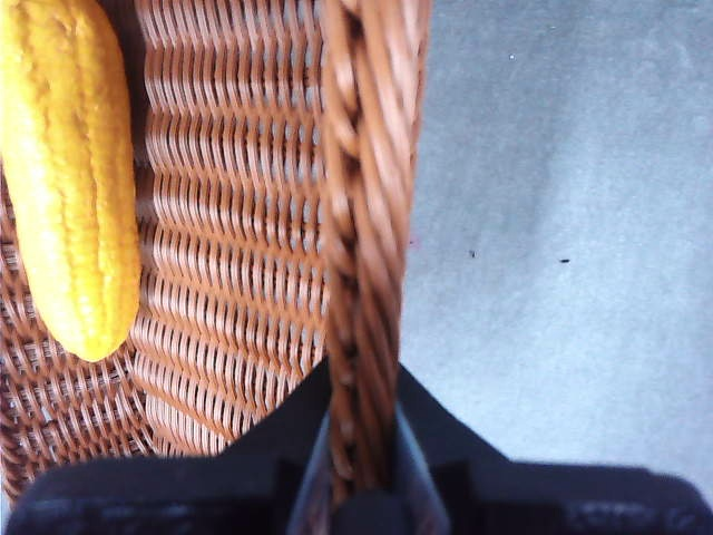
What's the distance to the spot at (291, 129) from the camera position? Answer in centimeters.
17.0 cm
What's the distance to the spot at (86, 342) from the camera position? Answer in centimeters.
20.8 cm
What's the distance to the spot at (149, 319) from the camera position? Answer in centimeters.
22.8 cm
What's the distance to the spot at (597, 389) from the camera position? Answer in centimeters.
31.4 cm
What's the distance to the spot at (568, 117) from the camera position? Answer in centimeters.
28.9 cm
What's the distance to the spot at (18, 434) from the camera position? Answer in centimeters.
22.9 cm
